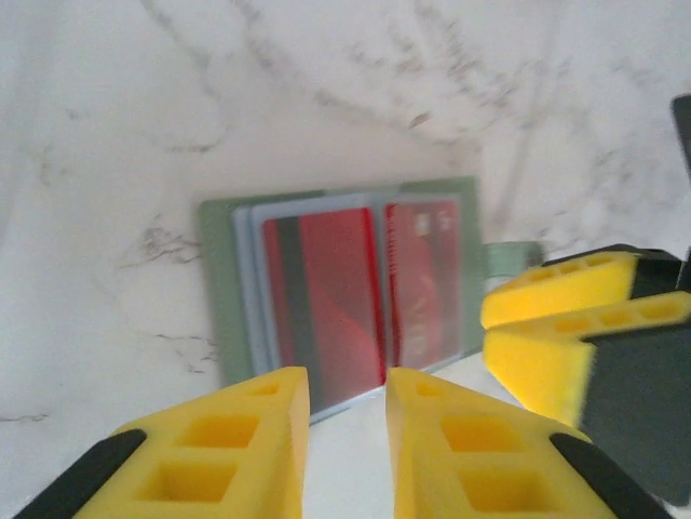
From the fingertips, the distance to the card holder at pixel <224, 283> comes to 0.090 m.
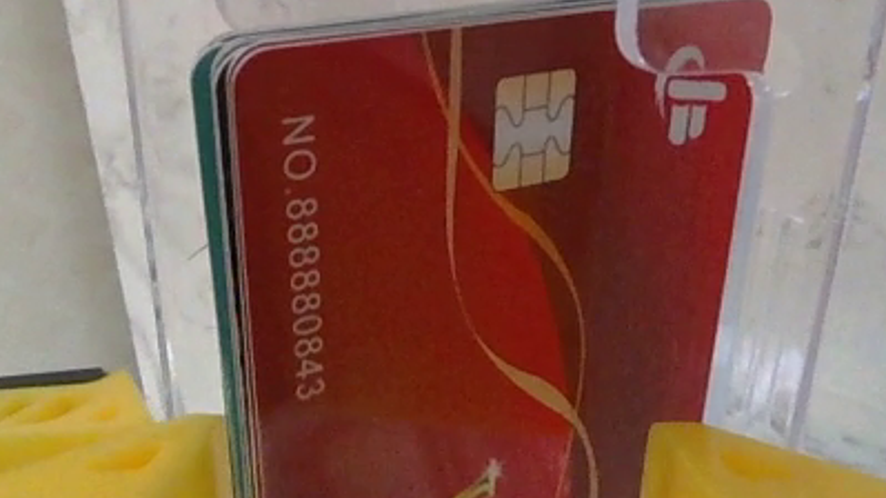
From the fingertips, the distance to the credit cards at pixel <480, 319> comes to 0.018 m.
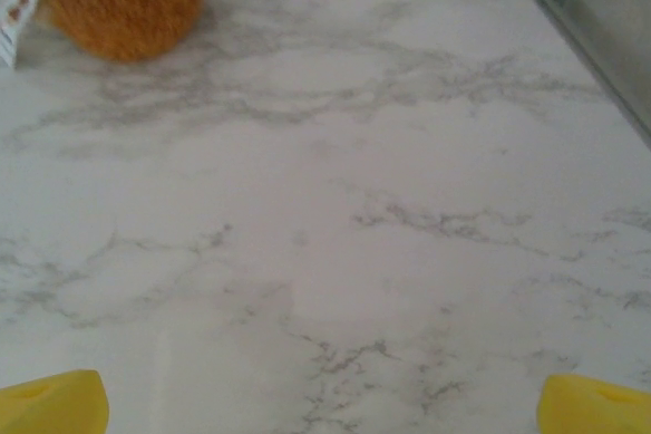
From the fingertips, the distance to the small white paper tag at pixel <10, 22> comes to 0.308 m.
